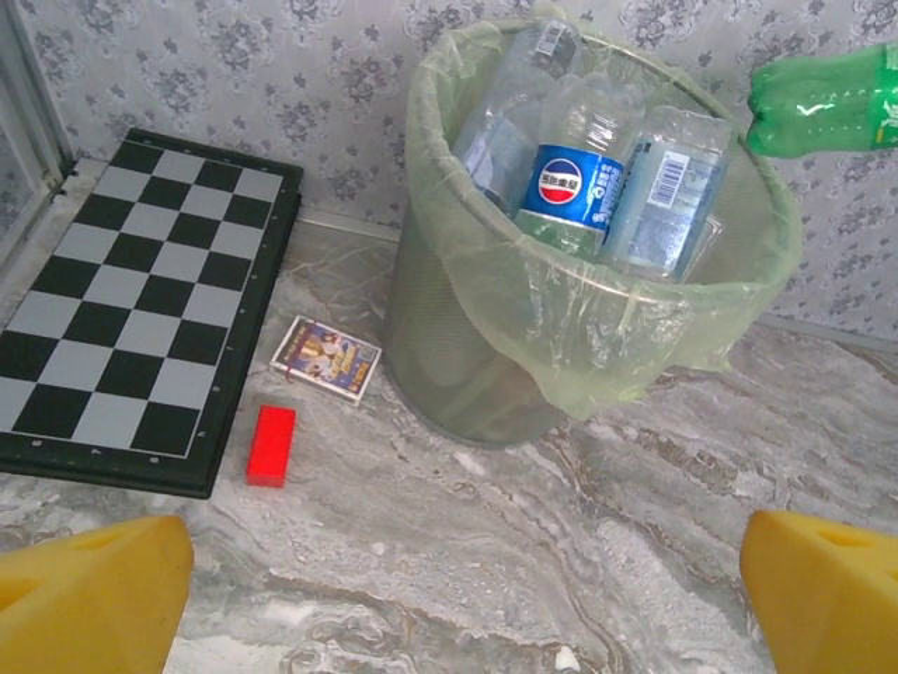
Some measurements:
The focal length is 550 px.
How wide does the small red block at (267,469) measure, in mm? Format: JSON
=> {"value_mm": 30}
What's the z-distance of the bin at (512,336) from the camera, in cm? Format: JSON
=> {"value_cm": 30.7}
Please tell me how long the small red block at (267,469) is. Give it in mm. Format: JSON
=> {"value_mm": 63}
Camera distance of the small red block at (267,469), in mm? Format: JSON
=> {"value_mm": 436}
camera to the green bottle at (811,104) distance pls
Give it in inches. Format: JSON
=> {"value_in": 13.4}
